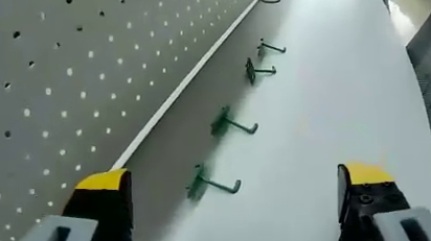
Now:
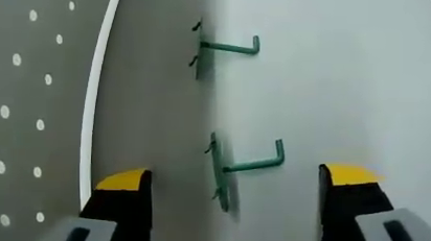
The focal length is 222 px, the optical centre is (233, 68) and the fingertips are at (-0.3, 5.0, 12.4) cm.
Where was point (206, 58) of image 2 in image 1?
[222, 128]
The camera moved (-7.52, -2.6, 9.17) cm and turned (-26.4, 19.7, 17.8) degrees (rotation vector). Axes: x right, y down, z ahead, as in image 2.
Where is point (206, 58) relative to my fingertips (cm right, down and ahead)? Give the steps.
Match in image 1: (222, 128)
Lens distortion: small
Without the rotation = (222, 128) rotated by (26.4, -19.7, -17.8) degrees = (146, 38)
Disparity in x = 146 − 206 = -60 px
Pixels from centre = 146 − 233 = -87 px
Depth = (focal length × move right − pixels from centre × move ahead) / disparity = (222 × (-7.52) − (-87) × 9.17) / (-60) = (-1669.44 − (-797.79)) / (-60) = -871.65 / (-60) = 14.5 cm
Right of the camera = (x − centre x) × depth / focal length = (206 − 233) × 14.5 / 222 = -1.8 cm
Down from the camera = (y − centre y) × depth / focal length = (58 − 68) × 14.5 / 222 = -0.7 cm
From the fingertips = (right, down, depth) − fingertips = (-1.8, -0.7, 14.5) − (-0.3, 5.0, 12.4) = (-1.5, -5.7, 2.1) cm
Would the fingertips close on that exact spot? no
